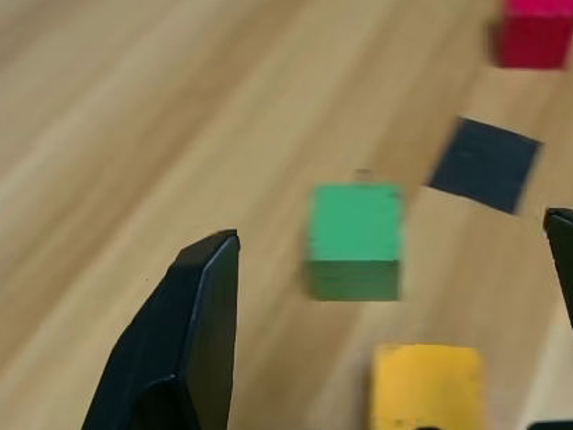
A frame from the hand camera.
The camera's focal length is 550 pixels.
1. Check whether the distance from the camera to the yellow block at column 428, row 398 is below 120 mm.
nope
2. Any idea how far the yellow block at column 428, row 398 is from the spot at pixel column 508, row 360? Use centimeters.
They're about 5.8 cm apart.
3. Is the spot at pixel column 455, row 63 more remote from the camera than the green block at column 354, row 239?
yep
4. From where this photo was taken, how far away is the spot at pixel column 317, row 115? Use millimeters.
Looks like 325 mm.
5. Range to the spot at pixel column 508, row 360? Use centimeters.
Estimated at 23.0 cm.
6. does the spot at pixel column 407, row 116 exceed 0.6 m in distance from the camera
nope
